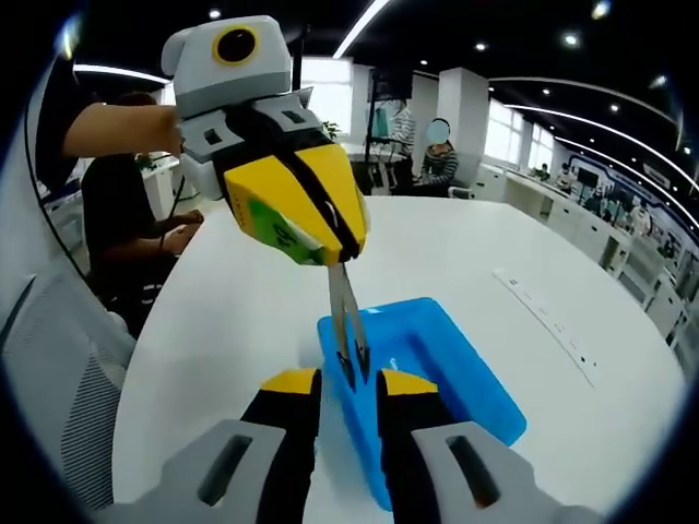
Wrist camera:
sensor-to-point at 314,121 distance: 10.2cm.
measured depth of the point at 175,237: 62.4cm.
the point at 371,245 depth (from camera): 42.8cm.
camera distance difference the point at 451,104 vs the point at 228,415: 288.7cm.
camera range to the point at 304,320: 26.4cm.
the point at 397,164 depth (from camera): 216.0cm.
